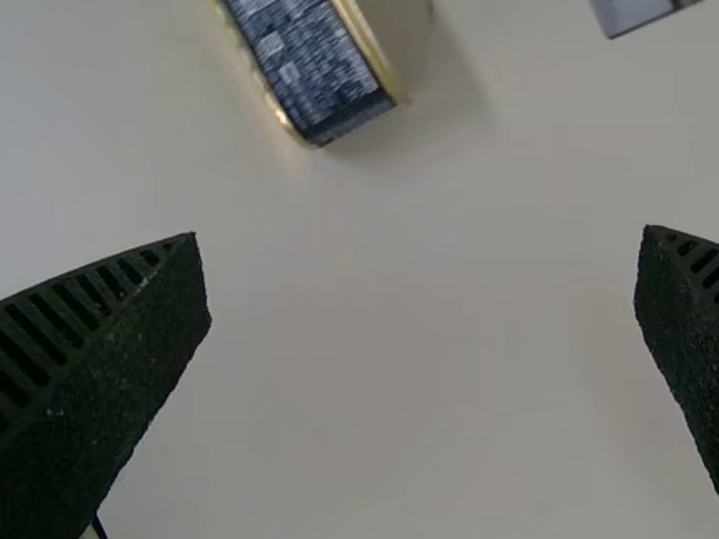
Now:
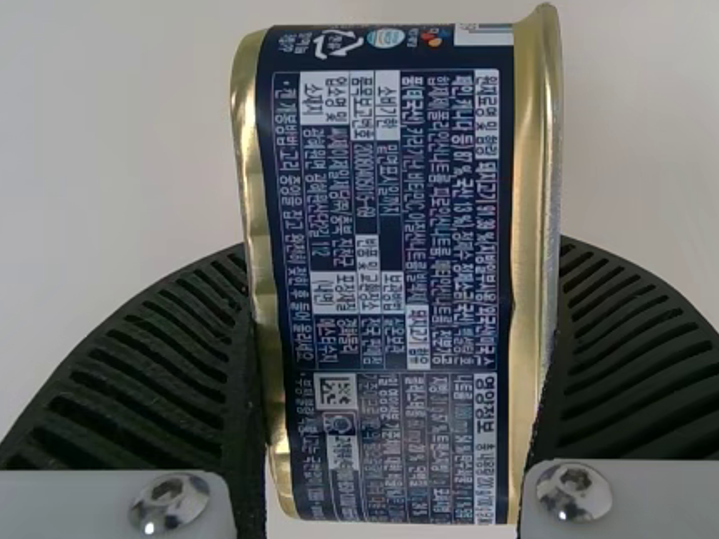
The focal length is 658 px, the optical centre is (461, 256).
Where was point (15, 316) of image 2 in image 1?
[237, 262]
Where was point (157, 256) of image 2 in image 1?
[336, 223]
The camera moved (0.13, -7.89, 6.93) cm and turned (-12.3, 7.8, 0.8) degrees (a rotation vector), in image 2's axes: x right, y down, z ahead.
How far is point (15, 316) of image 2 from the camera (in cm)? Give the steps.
Same point in image 1: (237, 262)
Lens distortion: small
Without the rotation = (237, 262) rotated by (12.3, -7.8, -0.8) degrees = (124, 119)
Disparity in y = 119 − 316 = -197 px
Pixels from centre = 119 − 256 = -137 px
Depth = (focal length × move down − pixels from centre × move ahead) ÷ disparity = (658 × (-7.89) − (-137) × 6.93) ÷ (-197) = (-5191.62 − (-949.41)) ÷ (-197) = -4242.21 ÷ (-197) = 21.5 cm
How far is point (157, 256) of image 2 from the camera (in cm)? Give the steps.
Same point in image 1: (336, 223)
Lens distortion: small
Without the rotation = (336, 223) rotated by (12.3, -7.8, -0.8) degrees = (232, 76)
Disparity in y = 76 − 256 = -180 px
Pixels from centre = 76 − 256 = -180 px
Depth = (focal length × move down − pixels from centre × move ahead) ÷ disparity = (658 × (-7.89) − (-180) × 6.93) ÷ (-180) = (-5191.62 − (-1247.4)) ÷ (-180) = -3944.22 ÷ (-180) = 21.9 cm
